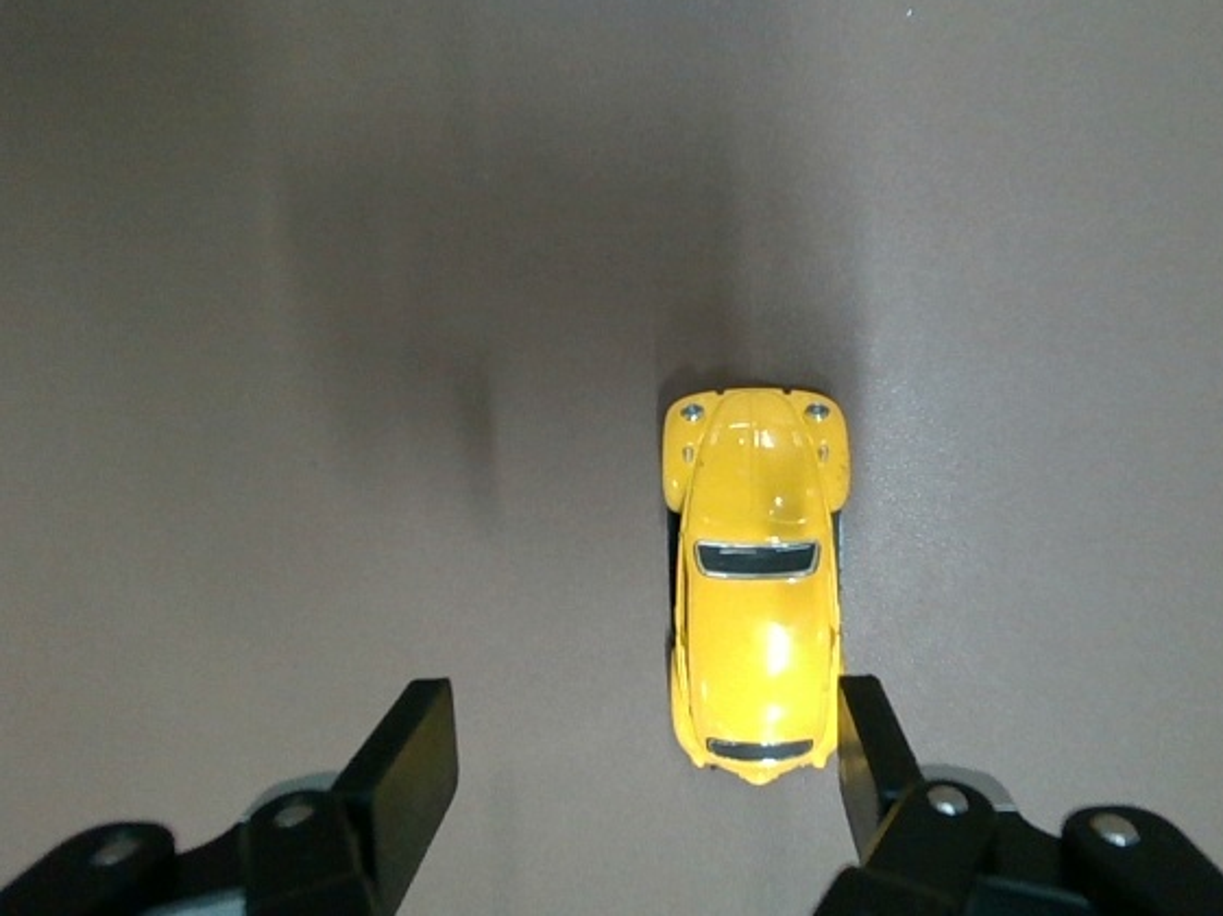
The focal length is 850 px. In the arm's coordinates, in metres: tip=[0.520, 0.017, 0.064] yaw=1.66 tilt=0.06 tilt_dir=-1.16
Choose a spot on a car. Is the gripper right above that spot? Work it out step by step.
Car: at (757, 459)
Going straight down, the gripper lands at: (666, 616)
Error right in the picture ≈ 0.023 m
Error up in the picture ≈ 0.040 m
Picture right, in the arm's axes = (cos(yaw), sin(yaw)) = (cos(1.66), sin(1.66)) = (-0.089, 0.996)
Picture up, in the arm's axes = (-sin(yaw), cos(yaw)) = (-0.996, -0.089)
Move = error right * picture right + error up * picture up = 0.023 * (-0.089, 0.996) + 0.040 * (-0.996, -0.089) = (-0.042, 0.019) m
New position = tip + move = (0.520, 0.017) + (-0.042, 0.019) = (0.478, 0.036) m
Length of the move = sqrt((-0.042)^2 + 0.019^2) = 0.046 m
Lined up (within 0.02 m)? 0.046 >= 0.02, so no
